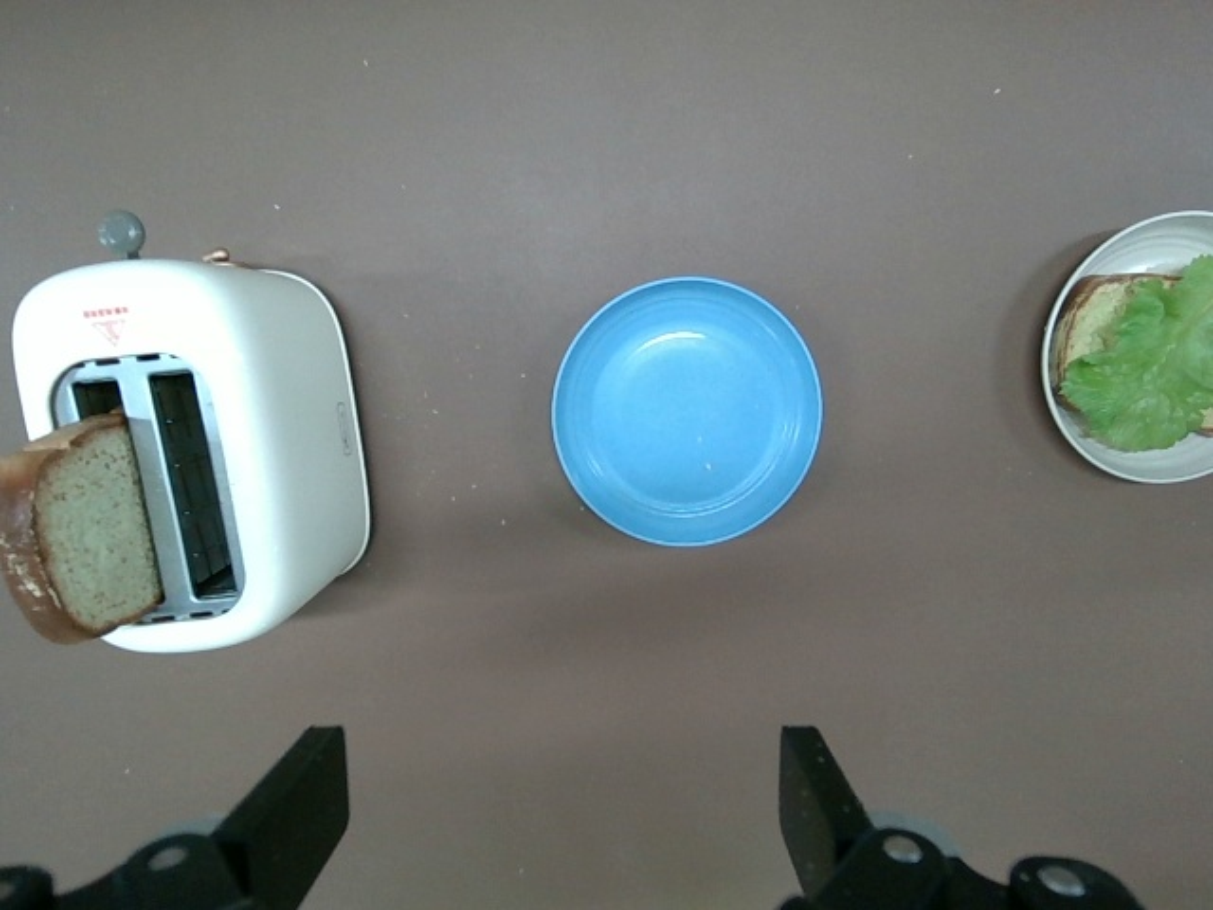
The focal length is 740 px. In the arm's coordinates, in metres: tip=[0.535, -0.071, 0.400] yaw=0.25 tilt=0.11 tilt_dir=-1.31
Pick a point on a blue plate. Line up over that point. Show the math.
Blue plate: at (688, 387)
Going straight down, the gripper lands at: (598, 439)
Gap right in the picture ≈ 0.069 m
Gap up in the picture ≈ 0.038 m
Picture right, in the arm's axes = (cos(yaw), sin(yaw)) = (cos(0.25), sin(0.25)) = (0.969, 0.247)
Picture up, in the arm's axes = (-sin(yaw), cos(yaw)) = (-0.247, 0.969)
Move = gap right * picture right + gap up * picture up = 0.069 * (0.969, 0.247) + 0.038 * (-0.247, 0.969) = (0.057, 0.054) m
New position = tip + move = (0.535, -0.071) + (0.057, 0.054) = (0.592, -0.017) m
Length of the move = sqrt(0.057^2 + 0.054^2) = 0.079 m
Lined up already (within 0.02 m)? 0.079 >= 0.02, so no
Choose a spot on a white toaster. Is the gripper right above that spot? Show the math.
White toaster: at (220, 359)
Going straight down, the gripper lands at: (598, 439)
Gap right in the picture ≈ -0.199 m
Gap up in the picture ≈ 0.074 m
Picture right, in the arm's axes = (cos(yaw), sin(yaw)) = (cos(0.25), sin(0.25)) = (0.969, 0.247)
Picture up, in the arm's axes = (-sin(yaw), cos(yaw)) = (-0.247, 0.969)
Move = gap right * picture right + gap up * picture up = -0.199 * (0.969, 0.247) + 0.074 * (-0.247, 0.969) = (-0.211, 0.023) m
New position = tip + move = (0.535, -0.071) + (-0.211, 0.023) = (0.324, -0.048) m
Length of the move = sqrt((-0.211)^2 + 0.023^2) = 0.212 m
Lined up (within 0.02 m)? 0.212 >= 0.02, so no
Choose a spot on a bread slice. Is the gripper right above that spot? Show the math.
Bread slice: at (78, 554)
Going straight down, the gripper lands at: (598, 439)
Gap right in the picture ≈ -0.253 m
Gap up in the picture ≈ -0.018 m
Picture right, in the arm's axes = (cos(yaw), sin(yaw)) = (cos(0.25), sin(0.25)) = (0.969, 0.247)
Picture up, in the arm's axes = (-sin(yaw), cos(yaw)) = (-0.247, 0.969)
Move = gap right * picture right + gap up * picture up = -0.253 * (0.969, 0.247) + (-0.018) * (-0.247, 0.969) = (-0.241, -0.080) m
New position = tip + move = (0.535, -0.071) + (-0.241, -0.080) = (0.294, -0.151) m
Length of the move = sqrt((-0.241)^2 + (-0.080)^2) = 0.254 m
Lined up (within 0.02 m)? 0.254 >= 0.02, so no
